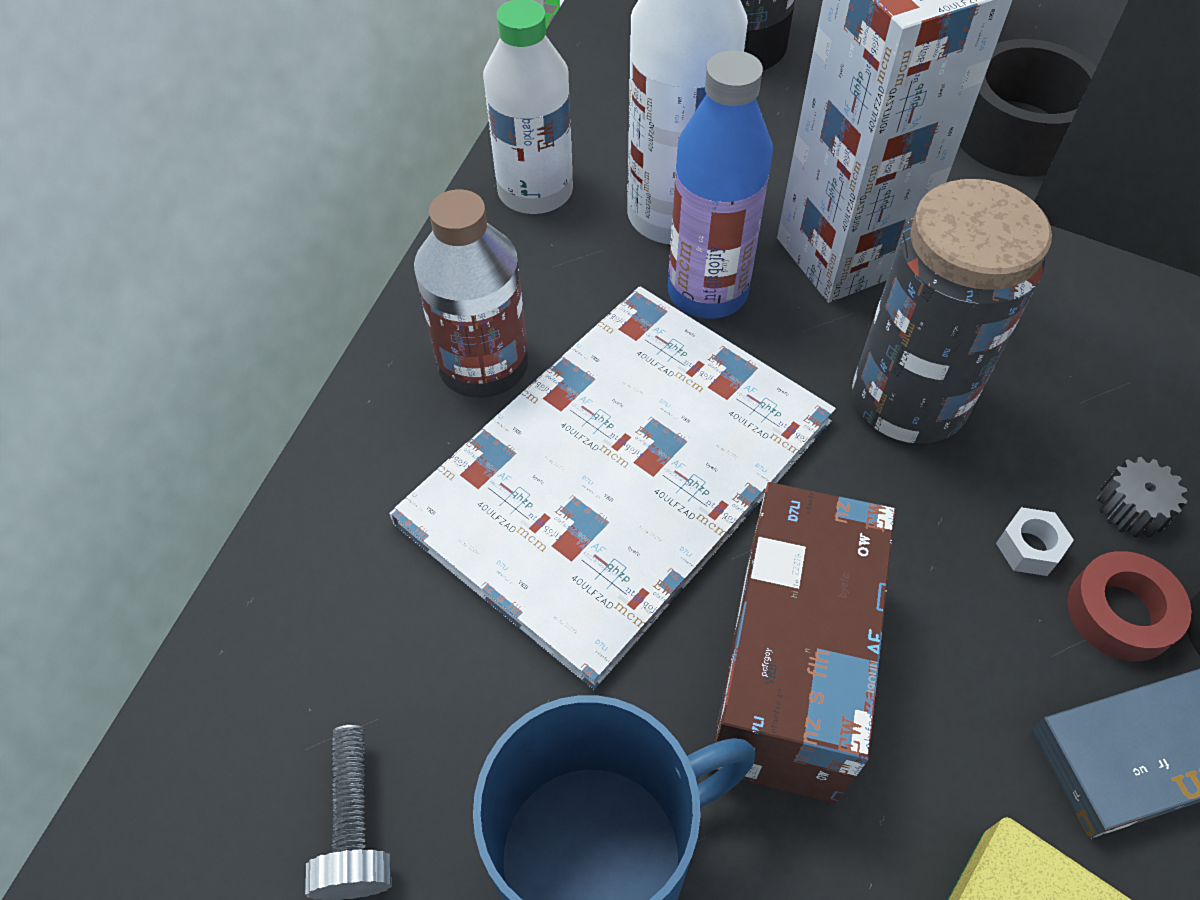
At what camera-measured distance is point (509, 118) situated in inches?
25.92

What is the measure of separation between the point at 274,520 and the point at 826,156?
0.397 meters

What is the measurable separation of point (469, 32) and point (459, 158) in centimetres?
14.0

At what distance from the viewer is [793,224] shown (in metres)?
0.681

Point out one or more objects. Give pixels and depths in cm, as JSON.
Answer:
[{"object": "nut", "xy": [1041, 529], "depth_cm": 57.3}]

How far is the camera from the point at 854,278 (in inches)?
26.26

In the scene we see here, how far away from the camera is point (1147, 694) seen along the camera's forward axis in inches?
19.96

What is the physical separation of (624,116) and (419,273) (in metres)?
0.296

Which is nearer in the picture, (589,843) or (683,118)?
(589,843)

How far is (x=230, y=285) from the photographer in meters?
0.818

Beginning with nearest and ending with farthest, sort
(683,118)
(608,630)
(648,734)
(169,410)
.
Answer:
(648,734) < (608,630) < (683,118) < (169,410)

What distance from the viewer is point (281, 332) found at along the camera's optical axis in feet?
2.999

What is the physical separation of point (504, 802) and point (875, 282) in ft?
1.391

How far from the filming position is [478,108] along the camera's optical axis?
119.9 cm

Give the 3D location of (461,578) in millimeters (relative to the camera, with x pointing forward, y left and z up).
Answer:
(567, 78, -73)

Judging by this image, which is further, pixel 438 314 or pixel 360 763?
pixel 438 314

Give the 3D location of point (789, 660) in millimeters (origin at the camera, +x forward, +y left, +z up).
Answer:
(459, -87, -96)

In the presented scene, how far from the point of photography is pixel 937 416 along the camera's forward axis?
1.918ft
